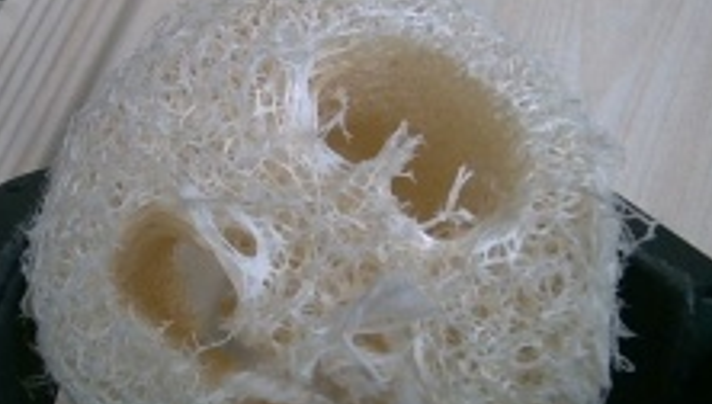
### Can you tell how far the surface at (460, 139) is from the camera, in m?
Around 0.077 m.

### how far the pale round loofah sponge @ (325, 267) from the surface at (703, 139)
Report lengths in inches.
Around 7.9 in.

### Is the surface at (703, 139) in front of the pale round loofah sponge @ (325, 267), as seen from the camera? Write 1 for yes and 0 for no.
0

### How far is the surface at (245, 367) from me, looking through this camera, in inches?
Around 2.5 in.

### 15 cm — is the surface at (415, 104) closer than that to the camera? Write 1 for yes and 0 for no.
1

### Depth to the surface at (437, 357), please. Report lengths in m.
Around 0.065 m.

